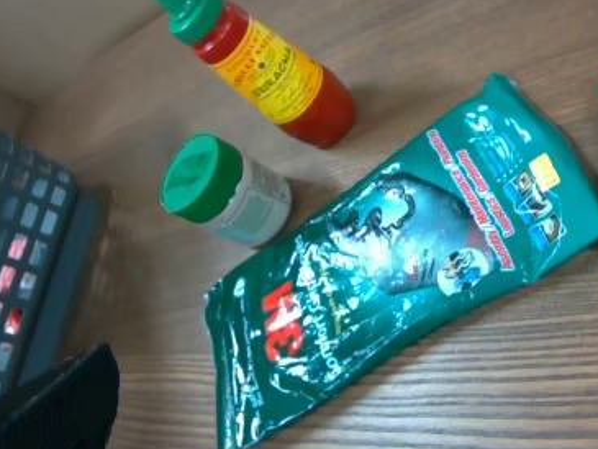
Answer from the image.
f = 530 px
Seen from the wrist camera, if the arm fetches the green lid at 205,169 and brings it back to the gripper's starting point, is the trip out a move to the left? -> yes
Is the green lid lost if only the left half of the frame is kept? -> no
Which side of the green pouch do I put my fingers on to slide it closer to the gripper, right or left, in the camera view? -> right
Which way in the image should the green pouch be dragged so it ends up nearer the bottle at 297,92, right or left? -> left
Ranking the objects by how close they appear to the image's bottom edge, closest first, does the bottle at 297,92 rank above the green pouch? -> no
